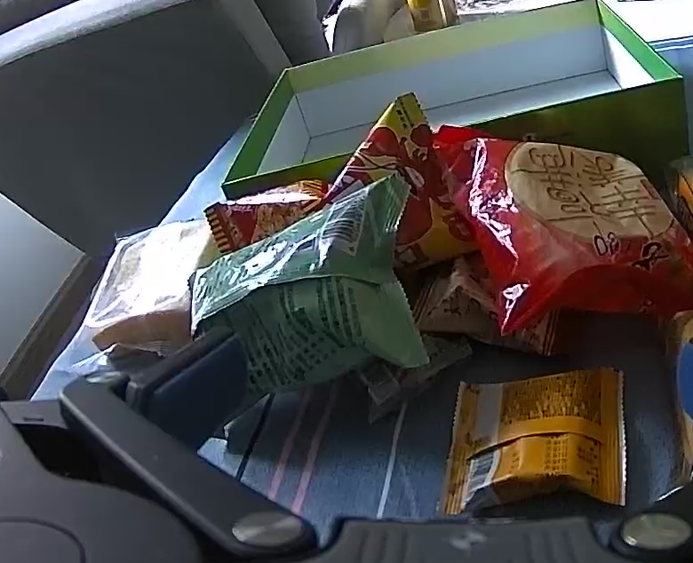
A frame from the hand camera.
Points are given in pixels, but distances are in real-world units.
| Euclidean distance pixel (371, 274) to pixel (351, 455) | 7.9 cm |
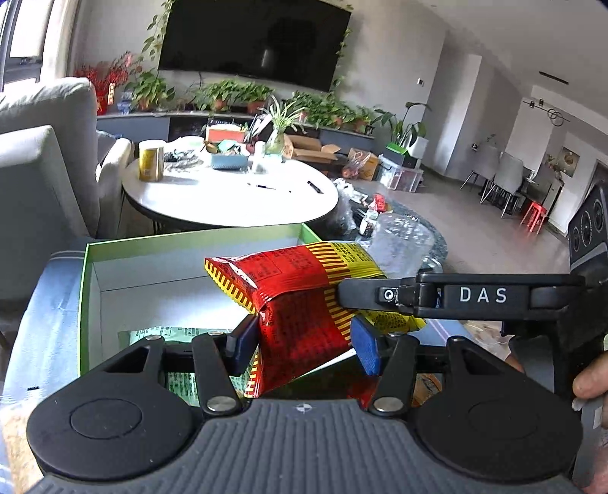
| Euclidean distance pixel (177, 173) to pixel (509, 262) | 266.0 cm |
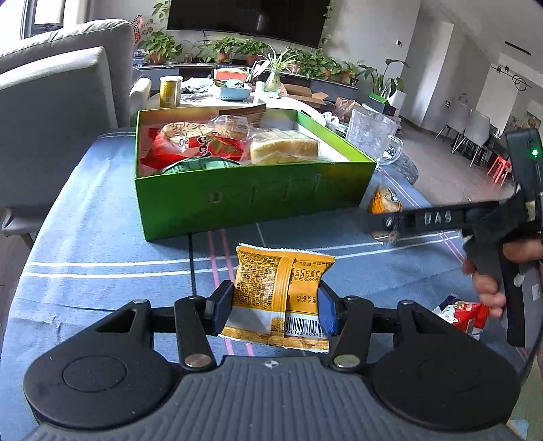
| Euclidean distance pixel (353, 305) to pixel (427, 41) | 459.1 cm |
